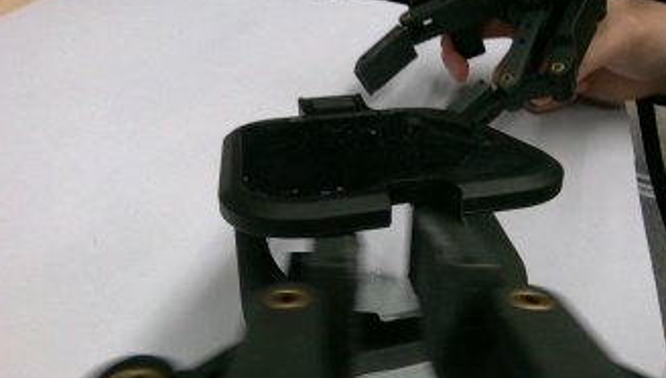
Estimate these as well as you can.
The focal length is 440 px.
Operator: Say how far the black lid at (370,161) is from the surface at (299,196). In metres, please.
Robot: Going straight from the black lid at (370,161) to the surface at (299,196) covers 0.026 m.
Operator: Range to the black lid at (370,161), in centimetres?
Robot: Seen from the camera, the black lid at (370,161) lies at a depth of 11.0 cm.
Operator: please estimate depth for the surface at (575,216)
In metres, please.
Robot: The z-distance from the camera to the surface at (575,216) is 0.237 m.
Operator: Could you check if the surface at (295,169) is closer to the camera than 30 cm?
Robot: Yes.
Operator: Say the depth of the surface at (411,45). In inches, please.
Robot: The camera sees the surface at (411,45) at a depth of 10.5 in.
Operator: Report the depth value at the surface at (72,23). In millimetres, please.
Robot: Relative to the camera, the surface at (72,23) sits at a depth of 380 mm.
